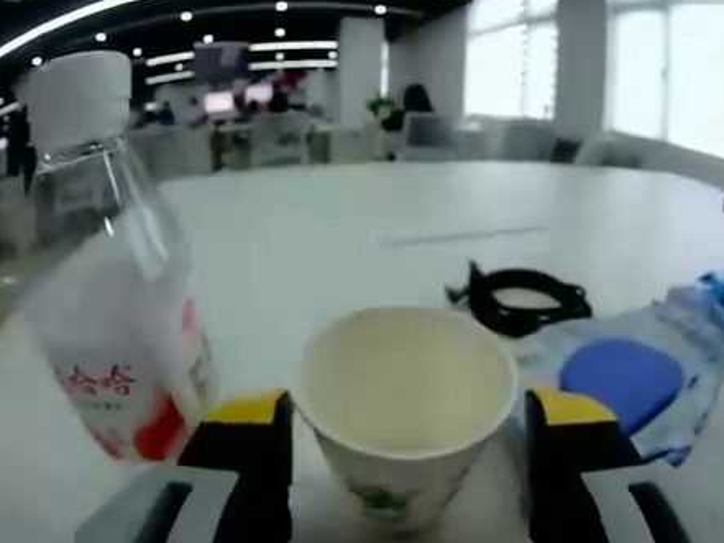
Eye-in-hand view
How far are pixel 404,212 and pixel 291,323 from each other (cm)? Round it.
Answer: Around 32 centimetres
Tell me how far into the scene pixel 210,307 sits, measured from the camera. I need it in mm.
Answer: Around 288 millimetres
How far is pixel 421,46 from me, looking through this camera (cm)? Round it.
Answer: Around 497 centimetres
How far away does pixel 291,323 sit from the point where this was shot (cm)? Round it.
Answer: Around 27 centimetres
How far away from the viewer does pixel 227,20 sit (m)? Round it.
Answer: Around 4.23 metres
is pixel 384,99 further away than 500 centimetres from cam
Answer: No
